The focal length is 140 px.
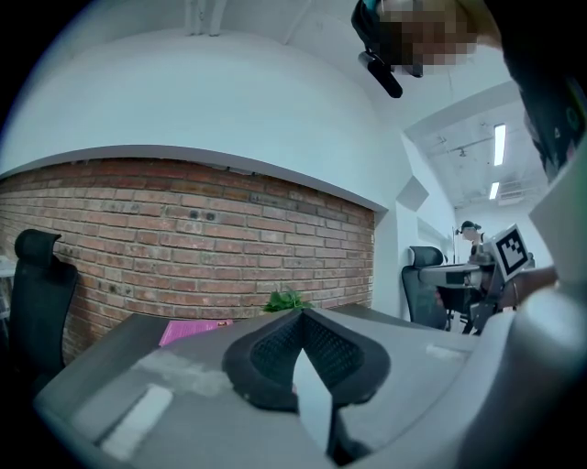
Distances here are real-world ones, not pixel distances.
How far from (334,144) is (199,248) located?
2.801 feet

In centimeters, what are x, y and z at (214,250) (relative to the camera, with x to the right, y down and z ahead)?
(-34.4, 5.3, 51.9)

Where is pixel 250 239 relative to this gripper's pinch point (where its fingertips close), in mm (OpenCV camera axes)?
(-213, -46, 481)

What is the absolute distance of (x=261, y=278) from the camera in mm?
597

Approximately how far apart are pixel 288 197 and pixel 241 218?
0.257 meters

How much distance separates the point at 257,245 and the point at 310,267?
29.4cm

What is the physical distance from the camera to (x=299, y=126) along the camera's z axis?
58.7 centimetres

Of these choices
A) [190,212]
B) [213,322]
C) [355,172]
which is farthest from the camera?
[355,172]

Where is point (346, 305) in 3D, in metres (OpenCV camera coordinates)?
(0.301, 0.420, 0.779)

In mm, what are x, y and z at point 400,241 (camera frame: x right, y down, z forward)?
(693, 24, 806)

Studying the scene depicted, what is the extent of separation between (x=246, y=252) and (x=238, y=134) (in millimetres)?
500

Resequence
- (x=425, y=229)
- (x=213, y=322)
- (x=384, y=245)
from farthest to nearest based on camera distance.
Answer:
(x=425, y=229) → (x=384, y=245) → (x=213, y=322)

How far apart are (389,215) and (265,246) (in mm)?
855

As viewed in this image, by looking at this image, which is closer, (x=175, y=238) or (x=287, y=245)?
(x=175, y=238)

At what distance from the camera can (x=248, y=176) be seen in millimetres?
602

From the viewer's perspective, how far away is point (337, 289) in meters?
0.775

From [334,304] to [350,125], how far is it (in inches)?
47.31

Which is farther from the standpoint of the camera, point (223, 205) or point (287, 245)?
point (287, 245)

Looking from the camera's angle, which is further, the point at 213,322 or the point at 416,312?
the point at 416,312

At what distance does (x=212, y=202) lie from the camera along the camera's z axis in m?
0.528

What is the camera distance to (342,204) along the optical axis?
2.784ft

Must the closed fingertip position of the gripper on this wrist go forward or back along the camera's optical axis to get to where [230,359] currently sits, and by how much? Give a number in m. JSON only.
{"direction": "back", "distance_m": 0.067}

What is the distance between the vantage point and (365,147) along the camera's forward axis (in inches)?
31.98

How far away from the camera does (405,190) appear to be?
2.590 ft

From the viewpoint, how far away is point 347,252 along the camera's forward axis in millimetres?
831

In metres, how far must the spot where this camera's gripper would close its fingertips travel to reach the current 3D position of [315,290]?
0.651

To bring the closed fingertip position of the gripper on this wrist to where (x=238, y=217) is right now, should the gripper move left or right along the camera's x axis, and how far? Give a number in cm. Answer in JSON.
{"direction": "left", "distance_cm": 26.8}
